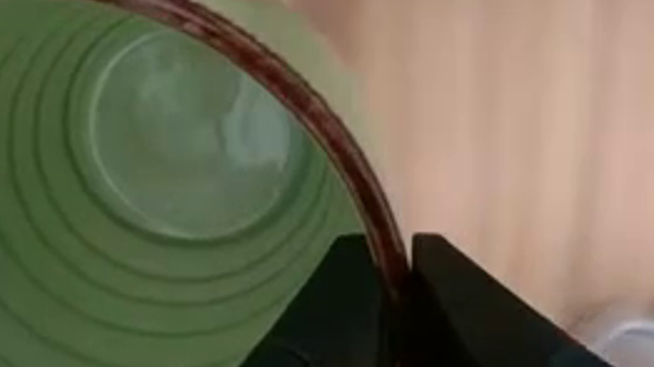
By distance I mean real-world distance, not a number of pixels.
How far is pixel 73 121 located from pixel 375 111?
8.83 inches

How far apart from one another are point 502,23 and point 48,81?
0.261 m

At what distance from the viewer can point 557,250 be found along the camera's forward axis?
0.397 metres

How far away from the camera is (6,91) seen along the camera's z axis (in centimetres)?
13.2

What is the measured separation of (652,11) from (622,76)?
33 mm

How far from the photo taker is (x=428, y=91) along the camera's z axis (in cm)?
36.4

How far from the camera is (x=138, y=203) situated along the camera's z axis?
0.160 metres

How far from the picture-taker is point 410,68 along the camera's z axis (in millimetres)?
360

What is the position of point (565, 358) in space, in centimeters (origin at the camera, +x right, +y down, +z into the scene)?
(2.1, 1.5, 7.2)

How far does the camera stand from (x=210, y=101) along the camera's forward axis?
15.9 cm

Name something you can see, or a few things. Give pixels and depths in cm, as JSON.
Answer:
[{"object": "green mug", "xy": [41, 213], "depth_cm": 14.4}]

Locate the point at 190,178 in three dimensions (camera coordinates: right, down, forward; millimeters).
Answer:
(-27, -1, 161)

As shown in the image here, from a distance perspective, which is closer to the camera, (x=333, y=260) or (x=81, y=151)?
(x=333, y=260)

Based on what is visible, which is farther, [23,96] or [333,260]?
[23,96]

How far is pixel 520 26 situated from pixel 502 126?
0.153ft

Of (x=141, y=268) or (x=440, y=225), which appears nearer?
(x=141, y=268)

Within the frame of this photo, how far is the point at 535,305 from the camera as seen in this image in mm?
403

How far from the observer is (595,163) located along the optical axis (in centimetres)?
38.9
